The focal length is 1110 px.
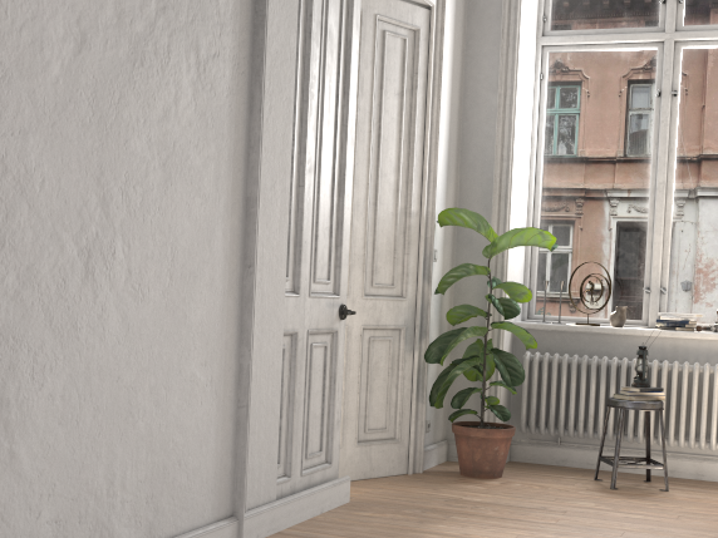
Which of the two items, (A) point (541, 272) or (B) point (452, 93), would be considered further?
(A) point (541, 272)

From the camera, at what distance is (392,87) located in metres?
6.56

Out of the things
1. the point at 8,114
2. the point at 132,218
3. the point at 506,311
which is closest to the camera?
the point at 8,114

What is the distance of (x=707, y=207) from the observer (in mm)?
7297

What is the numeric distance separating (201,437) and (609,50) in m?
4.52

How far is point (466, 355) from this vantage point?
7.02 metres

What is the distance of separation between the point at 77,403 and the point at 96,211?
0.62 metres

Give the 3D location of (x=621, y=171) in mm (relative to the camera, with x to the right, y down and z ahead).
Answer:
(1768, -655, 7509)

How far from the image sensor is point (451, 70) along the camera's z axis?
716 cm

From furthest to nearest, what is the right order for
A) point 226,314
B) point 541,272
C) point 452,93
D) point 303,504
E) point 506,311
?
point 541,272 → point 452,93 → point 506,311 → point 303,504 → point 226,314

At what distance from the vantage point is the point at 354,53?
5698 mm

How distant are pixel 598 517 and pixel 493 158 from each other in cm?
264

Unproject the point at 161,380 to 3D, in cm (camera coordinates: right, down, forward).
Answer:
(-72, 41, 404)

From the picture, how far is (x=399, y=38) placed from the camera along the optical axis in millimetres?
6602

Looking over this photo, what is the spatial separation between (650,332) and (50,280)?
15.2 ft

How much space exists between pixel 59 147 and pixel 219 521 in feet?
5.78

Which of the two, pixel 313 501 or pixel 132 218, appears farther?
pixel 313 501

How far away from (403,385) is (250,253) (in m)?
2.30

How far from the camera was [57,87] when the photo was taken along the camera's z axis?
3437 millimetres

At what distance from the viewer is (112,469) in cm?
376

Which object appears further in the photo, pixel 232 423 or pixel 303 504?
pixel 303 504

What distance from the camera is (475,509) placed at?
18.6 feet

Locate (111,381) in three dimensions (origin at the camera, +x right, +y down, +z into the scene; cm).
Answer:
(-83, 38, 374)
